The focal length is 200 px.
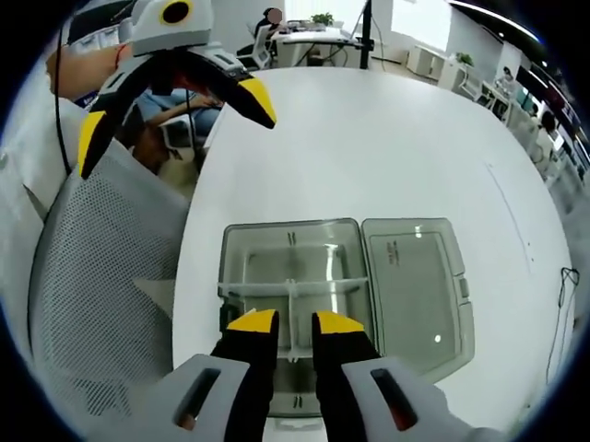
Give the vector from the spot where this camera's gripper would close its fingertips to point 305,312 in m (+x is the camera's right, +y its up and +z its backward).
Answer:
(0.005, -0.019, -0.041)

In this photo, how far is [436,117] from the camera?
0.336 metres

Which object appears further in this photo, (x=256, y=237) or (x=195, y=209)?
(x=195, y=209)

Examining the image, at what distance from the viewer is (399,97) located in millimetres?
379

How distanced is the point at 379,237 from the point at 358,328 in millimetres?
103

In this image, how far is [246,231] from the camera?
0.163 meters

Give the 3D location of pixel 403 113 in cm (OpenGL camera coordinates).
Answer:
(23.8, 24.7, -33.1)

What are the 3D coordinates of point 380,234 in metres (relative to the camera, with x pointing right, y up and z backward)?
(0.078, -0.008, -0.167)

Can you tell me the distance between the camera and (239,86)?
0.117 meters

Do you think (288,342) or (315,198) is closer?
(288,342)

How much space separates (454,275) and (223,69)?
28.8 cm

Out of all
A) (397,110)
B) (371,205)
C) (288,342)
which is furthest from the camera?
(397,110)

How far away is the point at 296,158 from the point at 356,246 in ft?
0.524

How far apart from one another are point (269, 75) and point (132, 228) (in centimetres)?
56.0

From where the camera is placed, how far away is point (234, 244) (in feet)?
0.538

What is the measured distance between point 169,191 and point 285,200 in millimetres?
155

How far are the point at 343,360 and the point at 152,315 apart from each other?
0.714 ft

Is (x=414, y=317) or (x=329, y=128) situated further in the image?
(x=329, y=128)

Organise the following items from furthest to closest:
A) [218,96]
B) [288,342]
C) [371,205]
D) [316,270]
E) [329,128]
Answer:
[329,128], [371,205], [316,270], [288,342], [218,96]

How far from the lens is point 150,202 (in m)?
0.189

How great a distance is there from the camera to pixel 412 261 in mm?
157

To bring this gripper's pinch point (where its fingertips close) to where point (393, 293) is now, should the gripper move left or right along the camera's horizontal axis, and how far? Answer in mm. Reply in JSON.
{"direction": "right", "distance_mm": 79}

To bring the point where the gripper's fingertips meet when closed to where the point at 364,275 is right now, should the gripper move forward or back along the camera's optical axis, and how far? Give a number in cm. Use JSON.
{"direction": "forward", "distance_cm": 2.1}

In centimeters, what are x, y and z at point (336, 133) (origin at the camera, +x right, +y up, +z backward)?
(6.7, 14.9, -28.9)

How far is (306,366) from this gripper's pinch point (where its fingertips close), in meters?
0.067

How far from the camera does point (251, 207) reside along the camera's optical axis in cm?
22.7

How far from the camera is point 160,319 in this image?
17.0 centimetres
